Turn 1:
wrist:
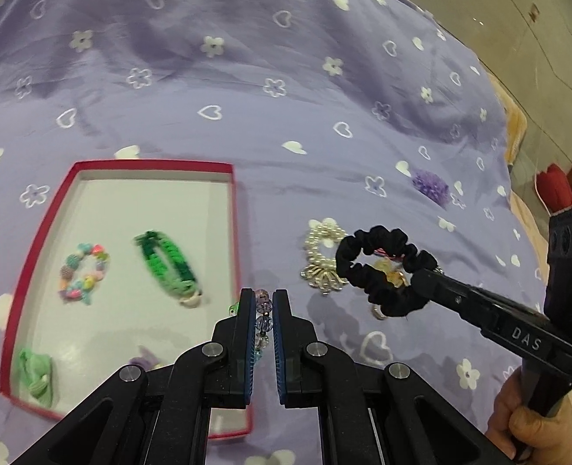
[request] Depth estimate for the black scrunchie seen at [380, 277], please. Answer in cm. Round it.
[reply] 18
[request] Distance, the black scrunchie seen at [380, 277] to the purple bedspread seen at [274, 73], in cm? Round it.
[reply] 43
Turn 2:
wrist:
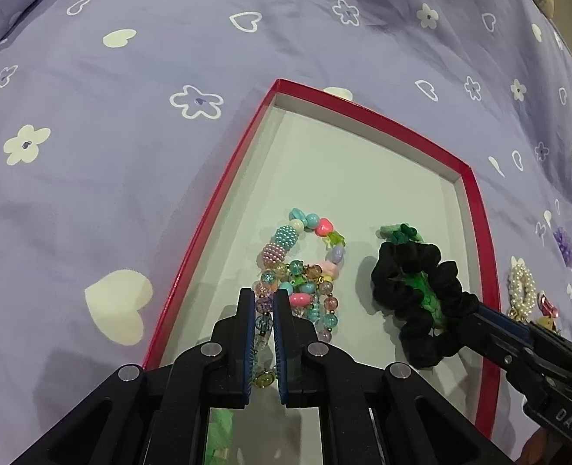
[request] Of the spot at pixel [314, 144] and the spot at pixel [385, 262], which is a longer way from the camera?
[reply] spot at pixel [314, 144]
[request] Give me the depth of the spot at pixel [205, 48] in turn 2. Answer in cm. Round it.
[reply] 21
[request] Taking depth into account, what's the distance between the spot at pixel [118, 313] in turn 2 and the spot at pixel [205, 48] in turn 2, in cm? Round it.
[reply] 24
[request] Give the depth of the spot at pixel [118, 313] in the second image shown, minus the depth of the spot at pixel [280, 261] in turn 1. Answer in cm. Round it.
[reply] -17
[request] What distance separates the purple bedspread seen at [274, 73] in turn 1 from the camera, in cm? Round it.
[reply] 45
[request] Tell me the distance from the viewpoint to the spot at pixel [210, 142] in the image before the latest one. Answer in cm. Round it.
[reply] 35
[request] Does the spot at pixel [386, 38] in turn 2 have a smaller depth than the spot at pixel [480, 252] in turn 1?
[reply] Yes.
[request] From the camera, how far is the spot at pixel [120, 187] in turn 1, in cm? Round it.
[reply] 28
